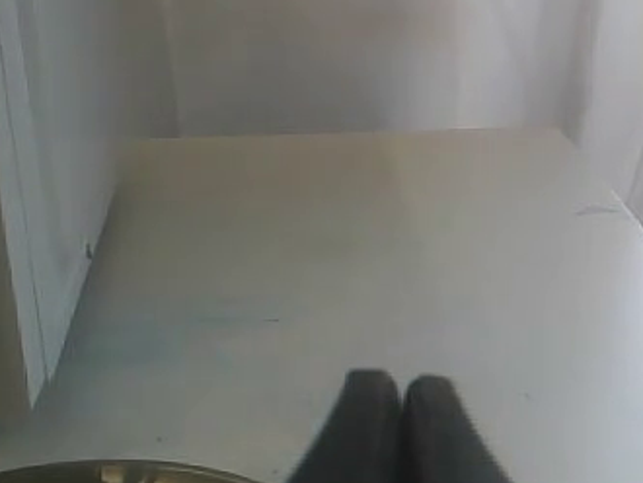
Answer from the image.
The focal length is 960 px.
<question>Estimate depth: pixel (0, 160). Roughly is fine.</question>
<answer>Around 37 cm</answer>
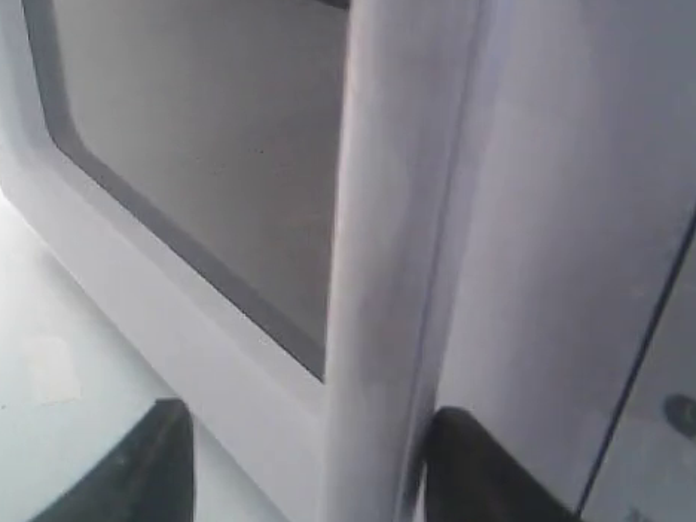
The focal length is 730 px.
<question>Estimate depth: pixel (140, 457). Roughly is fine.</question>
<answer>Around 9 cm</answer>
